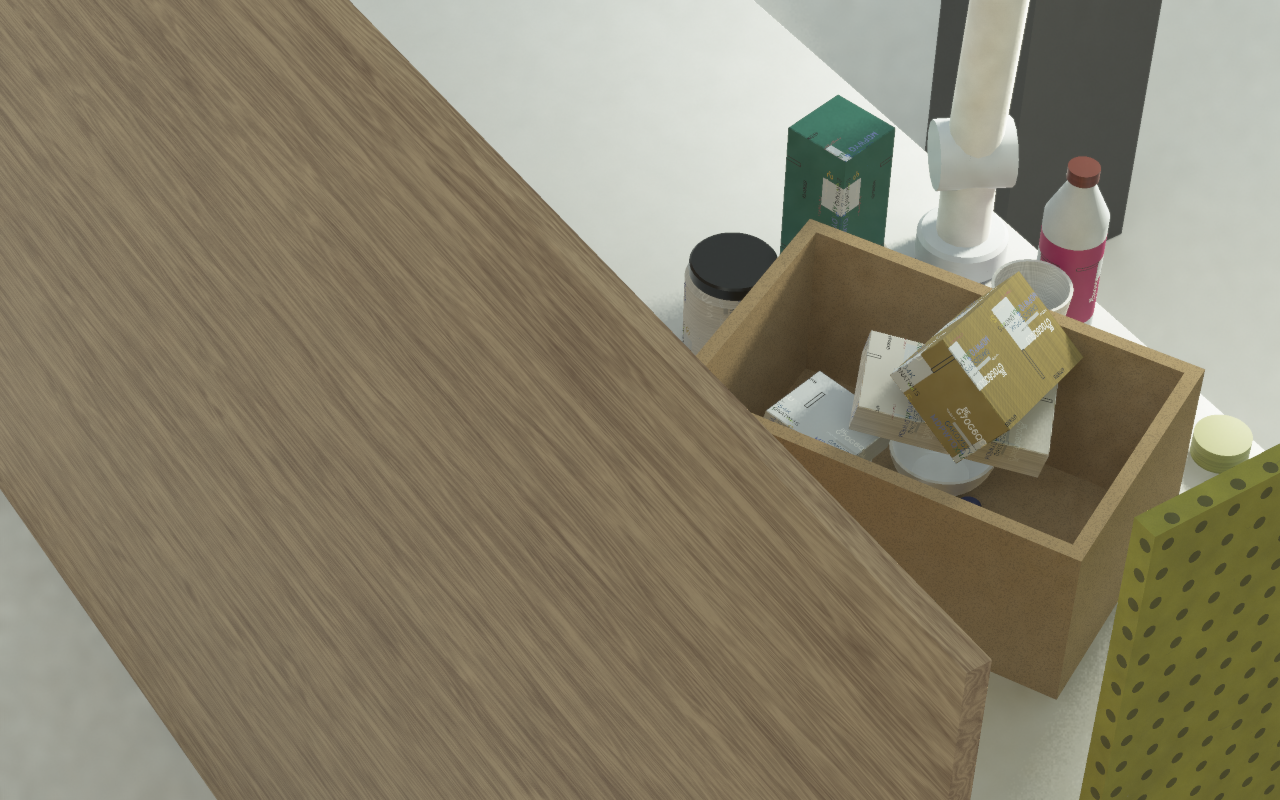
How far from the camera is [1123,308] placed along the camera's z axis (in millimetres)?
4213

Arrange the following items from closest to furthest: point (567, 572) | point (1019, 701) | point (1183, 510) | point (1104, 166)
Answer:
1. point (1183, 510)
2. point (567, 572)
3. point (1019, 701)
4. point (1104, 166)

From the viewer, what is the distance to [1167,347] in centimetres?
415.5

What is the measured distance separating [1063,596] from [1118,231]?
203.2 cm

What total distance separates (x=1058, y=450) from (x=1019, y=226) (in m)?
1.58

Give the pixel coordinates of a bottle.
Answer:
[1077,234]

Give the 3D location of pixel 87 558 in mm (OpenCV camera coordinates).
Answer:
(-688, 197, 3639)

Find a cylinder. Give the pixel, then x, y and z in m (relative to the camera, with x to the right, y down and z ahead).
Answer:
(1220,443), at (0.523, 0.039, 2.632)

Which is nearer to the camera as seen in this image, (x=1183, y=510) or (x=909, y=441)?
(x=1183, y=510)

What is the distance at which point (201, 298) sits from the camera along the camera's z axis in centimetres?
282.7

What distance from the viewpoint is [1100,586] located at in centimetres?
243.1

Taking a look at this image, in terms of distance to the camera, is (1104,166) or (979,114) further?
(1104,166)

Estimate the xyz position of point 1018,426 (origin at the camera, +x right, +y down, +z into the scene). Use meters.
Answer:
(0.320, 0.022, 2.471)

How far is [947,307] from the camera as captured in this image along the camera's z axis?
2.58m

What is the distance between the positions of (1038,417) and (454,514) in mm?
501

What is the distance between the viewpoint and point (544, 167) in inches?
115.44

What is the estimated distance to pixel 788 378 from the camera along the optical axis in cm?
269.0

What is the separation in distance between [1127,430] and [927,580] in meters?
0.26

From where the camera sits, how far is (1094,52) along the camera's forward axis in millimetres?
4014
